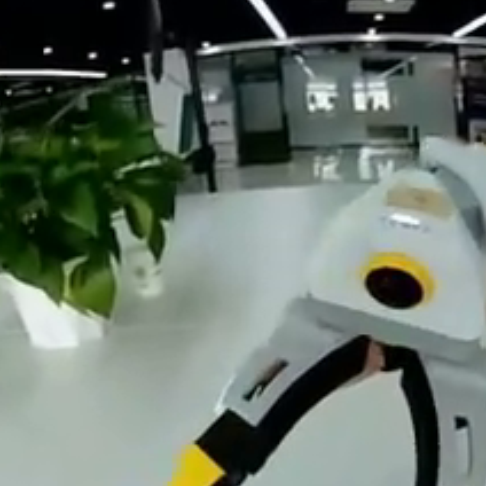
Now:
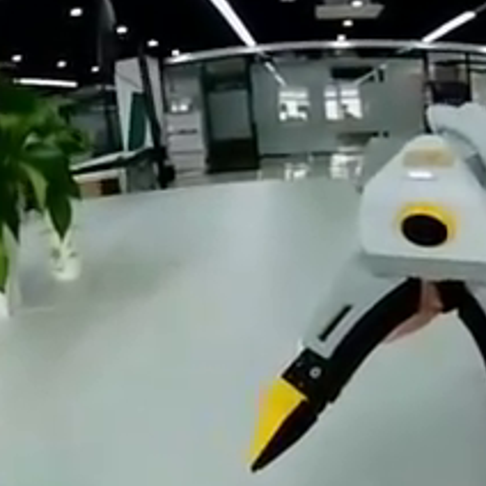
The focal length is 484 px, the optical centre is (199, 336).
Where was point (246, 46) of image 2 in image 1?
[277, 39]
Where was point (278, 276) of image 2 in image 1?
hidden
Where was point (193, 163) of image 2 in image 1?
[225, 155]
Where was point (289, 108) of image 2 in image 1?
[319, 100]
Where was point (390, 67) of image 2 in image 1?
[420, 61]
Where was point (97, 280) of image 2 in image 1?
[186, 299]
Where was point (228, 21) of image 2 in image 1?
[260, 14]
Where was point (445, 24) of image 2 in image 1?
[476, 19]
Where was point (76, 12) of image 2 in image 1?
[109, 6]
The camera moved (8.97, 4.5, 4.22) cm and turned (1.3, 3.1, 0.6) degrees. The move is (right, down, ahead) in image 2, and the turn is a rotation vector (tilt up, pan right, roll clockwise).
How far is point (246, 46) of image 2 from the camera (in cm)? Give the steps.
Same point in image 1: (277, 39)
Lens distortion: too large to triangulate
Depth ≈ 519.8 cm
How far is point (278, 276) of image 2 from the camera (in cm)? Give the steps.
Same point in image 1: hidden, so can't triangulate
Depth ≈ 65.4 cm
